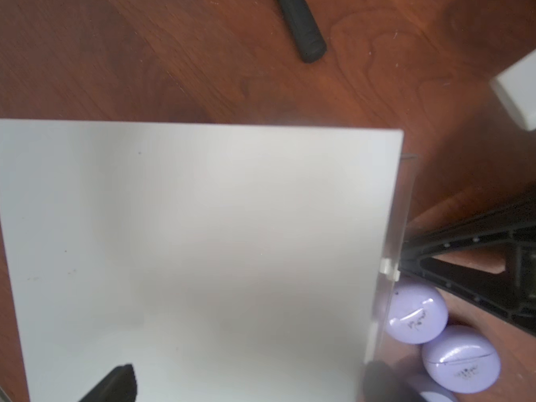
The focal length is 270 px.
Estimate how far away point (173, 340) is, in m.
0.11
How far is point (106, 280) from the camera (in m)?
0.11
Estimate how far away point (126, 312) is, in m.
0.11
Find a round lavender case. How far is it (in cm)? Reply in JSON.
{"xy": [460, 358], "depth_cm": 20.2}
